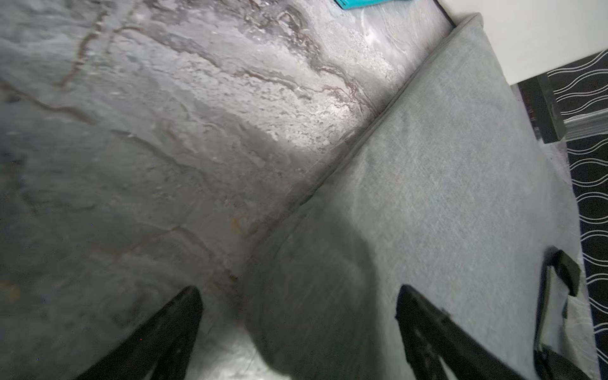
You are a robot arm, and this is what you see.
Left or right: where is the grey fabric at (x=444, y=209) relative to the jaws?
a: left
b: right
b: right
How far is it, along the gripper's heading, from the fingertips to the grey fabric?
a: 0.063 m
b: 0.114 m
a: 0.063 m
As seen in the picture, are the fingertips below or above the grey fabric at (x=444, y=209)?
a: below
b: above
a: below
